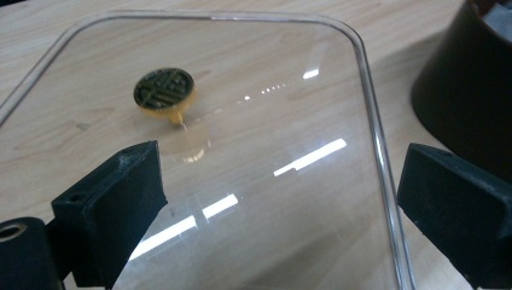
<question>Set the gripper width for the round gold knob near x=164, y=93: how wide is it? No need to be exact.</question>
<answer>It's about 3 centimetres across.</answer>
<question>From this vantage point, how far off is the round gold knob near x=164, y=93? No need to be exact.</question>
<answer>Close to 14 centimetres.</answer>
